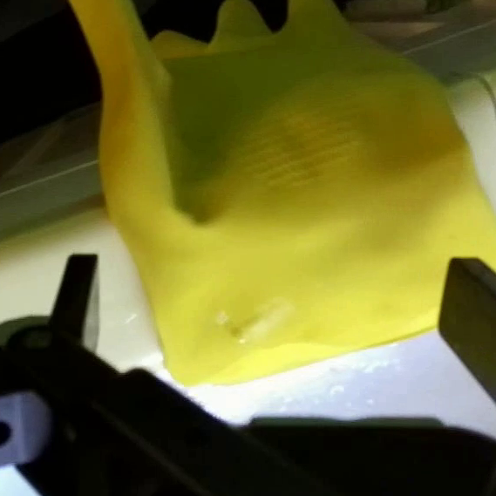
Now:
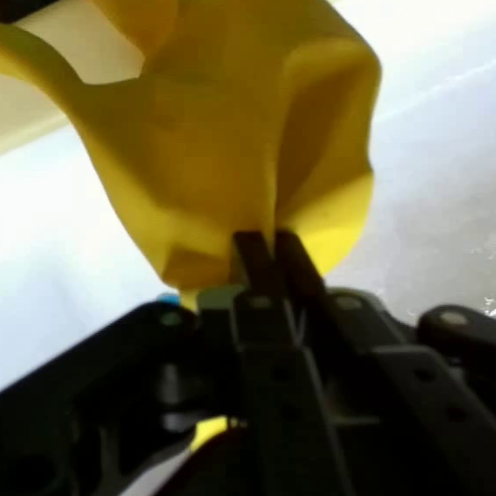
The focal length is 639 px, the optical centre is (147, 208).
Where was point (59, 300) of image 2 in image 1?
hidden
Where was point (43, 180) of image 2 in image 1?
hidden
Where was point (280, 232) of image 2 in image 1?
moved
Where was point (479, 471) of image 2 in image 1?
on the gripper
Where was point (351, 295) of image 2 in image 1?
on the gripper
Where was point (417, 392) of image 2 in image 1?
on the gripper
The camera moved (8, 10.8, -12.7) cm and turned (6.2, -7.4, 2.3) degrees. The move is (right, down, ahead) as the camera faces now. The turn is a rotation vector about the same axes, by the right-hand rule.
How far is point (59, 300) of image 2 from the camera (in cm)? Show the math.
In image 1: hidden, so can't triangulate
Depth ~ 49.1 cm
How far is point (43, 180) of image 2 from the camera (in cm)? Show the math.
In image 1: hidden, so can't triangulate
Depth ~ 36.6 cm
